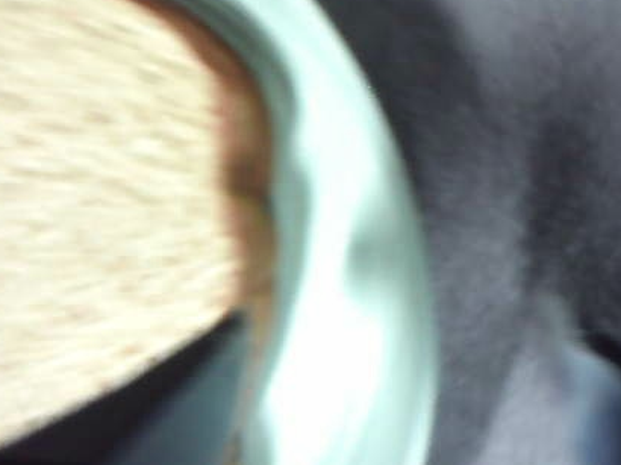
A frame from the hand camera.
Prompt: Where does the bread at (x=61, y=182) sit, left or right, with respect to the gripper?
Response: left

